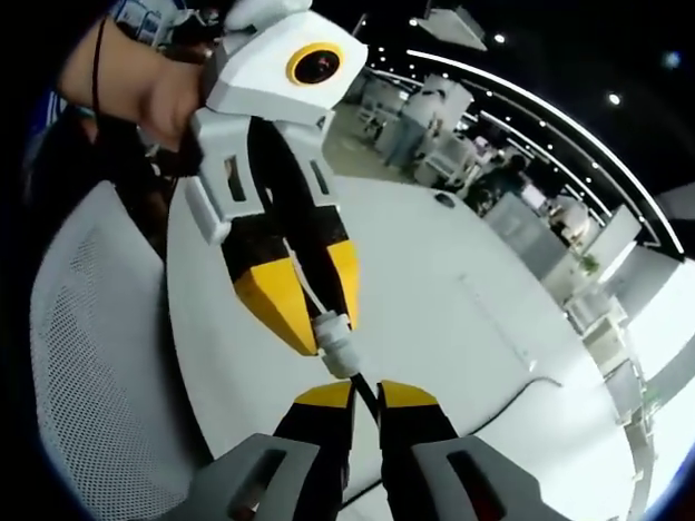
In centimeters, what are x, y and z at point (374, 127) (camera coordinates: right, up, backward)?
(48.1, 248.8, -388.3)

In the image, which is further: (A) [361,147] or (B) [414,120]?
(A) [361,147]

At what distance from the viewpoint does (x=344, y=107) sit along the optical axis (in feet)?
14.19

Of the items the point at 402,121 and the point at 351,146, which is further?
the point at 351,146

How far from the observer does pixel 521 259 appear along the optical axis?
0.87 metres

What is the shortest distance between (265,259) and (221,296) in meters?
0.24

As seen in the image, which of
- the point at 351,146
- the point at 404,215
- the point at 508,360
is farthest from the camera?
the point at 351,146

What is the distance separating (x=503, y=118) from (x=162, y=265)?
19.318ft

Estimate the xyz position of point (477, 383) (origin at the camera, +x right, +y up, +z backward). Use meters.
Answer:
(0.222, -0.211, -0.321)

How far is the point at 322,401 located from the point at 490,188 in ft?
8.78

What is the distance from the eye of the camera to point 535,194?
2.37 metres

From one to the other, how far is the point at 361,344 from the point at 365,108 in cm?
495.5

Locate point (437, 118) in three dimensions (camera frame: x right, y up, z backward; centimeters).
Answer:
(130.3, 213.4, -287.3)

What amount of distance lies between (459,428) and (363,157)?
3575mm

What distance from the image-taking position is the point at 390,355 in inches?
12.39

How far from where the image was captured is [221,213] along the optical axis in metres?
0.08

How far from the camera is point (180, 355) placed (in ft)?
0.68

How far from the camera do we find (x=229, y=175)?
3.53 inches

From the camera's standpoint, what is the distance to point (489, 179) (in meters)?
2.15

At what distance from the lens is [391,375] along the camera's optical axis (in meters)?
0.29

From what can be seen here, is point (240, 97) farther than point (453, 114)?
No

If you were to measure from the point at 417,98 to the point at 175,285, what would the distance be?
148.07 inches

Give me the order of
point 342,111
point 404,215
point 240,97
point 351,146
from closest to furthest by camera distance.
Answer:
point 240,97, point 404,215, point 351,146, point 342,111
